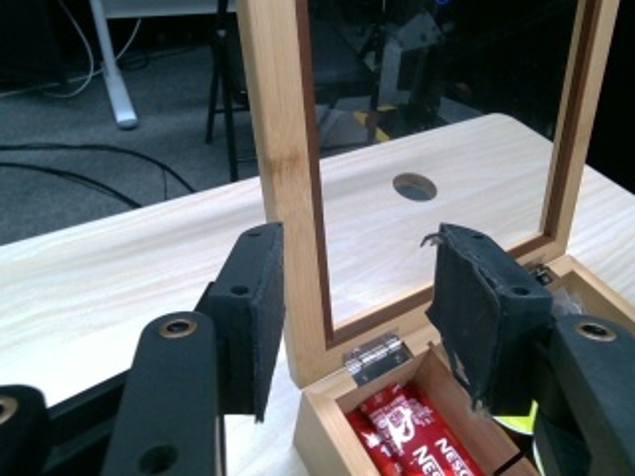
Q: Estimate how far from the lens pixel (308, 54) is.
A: 16.3 centimeters
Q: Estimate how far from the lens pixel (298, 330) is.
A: 21.0 centimeters
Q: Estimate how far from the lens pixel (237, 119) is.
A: 168.5 centimeters
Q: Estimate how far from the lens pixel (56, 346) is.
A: 30.3 centimeters
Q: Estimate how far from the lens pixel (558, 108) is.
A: 26.8 centimeters
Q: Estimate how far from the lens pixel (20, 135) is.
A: 147.1 centimeters
